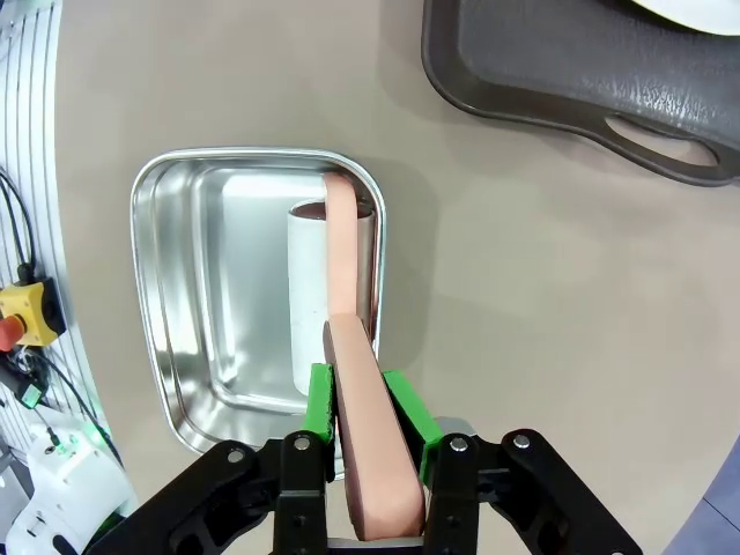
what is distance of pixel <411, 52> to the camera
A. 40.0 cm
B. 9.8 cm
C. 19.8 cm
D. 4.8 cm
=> C
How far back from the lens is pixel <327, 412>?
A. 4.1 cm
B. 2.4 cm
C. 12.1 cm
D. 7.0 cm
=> C
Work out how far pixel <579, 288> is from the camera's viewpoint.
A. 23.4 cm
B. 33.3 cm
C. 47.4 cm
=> A
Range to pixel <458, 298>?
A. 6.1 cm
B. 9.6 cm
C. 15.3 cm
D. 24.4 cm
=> D
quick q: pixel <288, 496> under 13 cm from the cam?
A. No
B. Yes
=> B
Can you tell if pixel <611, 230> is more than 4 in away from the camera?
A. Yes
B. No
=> A
